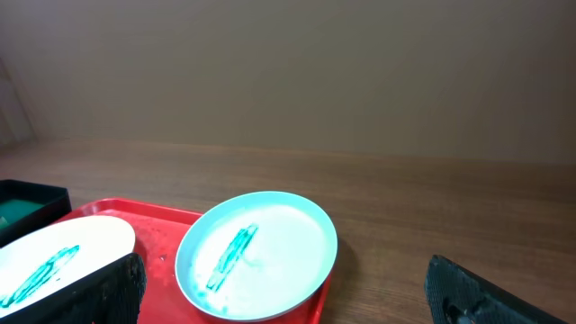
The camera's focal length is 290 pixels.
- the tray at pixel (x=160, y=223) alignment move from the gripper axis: Left: 18.7 centimetres, then down: 19.3 centimetres
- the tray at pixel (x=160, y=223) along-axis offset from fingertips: 28.1 centimetres
